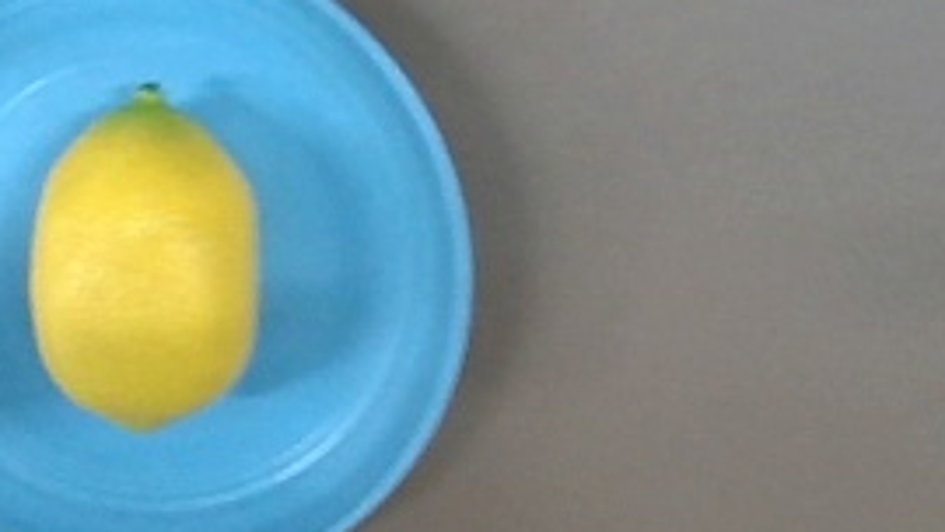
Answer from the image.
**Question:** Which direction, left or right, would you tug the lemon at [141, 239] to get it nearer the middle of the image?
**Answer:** Right.

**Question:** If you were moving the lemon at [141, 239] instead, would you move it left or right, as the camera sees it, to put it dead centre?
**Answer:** Right.

